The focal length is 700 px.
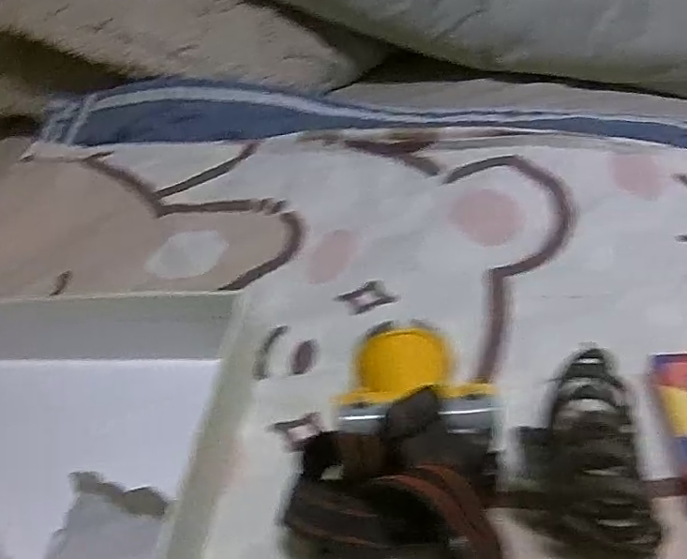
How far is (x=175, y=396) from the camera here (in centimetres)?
39.5

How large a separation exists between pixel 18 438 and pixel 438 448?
0.27 m

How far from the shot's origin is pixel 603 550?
0.26 m

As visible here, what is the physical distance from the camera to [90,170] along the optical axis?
603mm

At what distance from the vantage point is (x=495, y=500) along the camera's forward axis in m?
0.29

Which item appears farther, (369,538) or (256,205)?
(256,205)

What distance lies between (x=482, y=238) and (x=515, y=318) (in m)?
0.07

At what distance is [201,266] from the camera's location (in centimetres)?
49.1

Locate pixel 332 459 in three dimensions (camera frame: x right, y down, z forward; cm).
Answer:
(-0.5, 7.4, 28.5)

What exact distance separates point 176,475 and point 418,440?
0.14m

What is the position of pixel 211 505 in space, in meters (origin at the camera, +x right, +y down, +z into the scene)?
(-0.067, 0.106, 0.324)

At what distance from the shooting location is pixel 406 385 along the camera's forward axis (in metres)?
0.32

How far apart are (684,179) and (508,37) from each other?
263 mm

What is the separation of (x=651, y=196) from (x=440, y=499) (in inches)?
10.58

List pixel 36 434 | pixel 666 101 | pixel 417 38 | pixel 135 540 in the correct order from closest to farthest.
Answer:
pixel 135 540, pixel 36 434, pixel 666 101, pixel 417 38

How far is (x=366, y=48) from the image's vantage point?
709 mm

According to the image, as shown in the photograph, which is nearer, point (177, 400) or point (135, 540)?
point (135, 540)

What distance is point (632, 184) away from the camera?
16.75 inches

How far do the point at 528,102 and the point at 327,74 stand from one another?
0.661 ft

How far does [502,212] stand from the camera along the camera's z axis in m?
0.44

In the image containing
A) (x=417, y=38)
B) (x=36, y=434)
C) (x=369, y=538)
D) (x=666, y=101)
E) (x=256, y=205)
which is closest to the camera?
(x=369, y=538)

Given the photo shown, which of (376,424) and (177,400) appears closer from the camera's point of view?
(376,424)

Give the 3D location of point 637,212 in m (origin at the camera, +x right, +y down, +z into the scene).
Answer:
(0.180, -0.047, 0.411)
